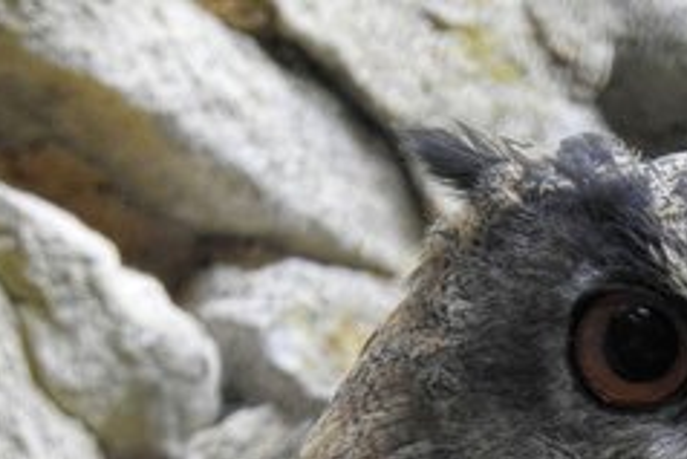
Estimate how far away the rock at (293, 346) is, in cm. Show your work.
Opposite edges: (185, 293), (401, 293)
Actual span ≈ 5.0 cm
Span in pixels = 401 - 185 = 216 px
Focal length ≈ 6560 px
Depth = focal length · actual span / span in pixels = 6560 · 5.0 / 216 = 151.9 cm
